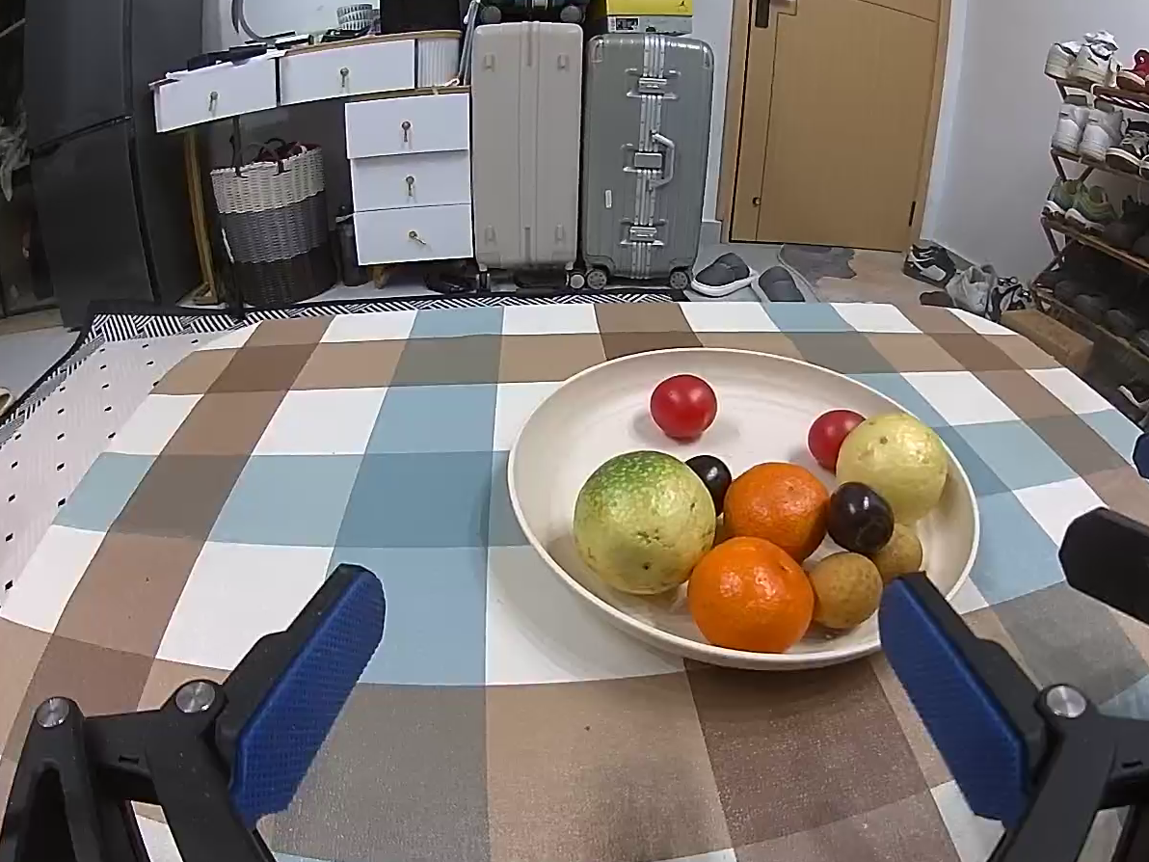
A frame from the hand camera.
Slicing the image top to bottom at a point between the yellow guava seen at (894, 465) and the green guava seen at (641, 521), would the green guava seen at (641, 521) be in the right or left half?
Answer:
Left.
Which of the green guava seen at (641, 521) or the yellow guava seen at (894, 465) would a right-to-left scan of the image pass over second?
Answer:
The green guava.
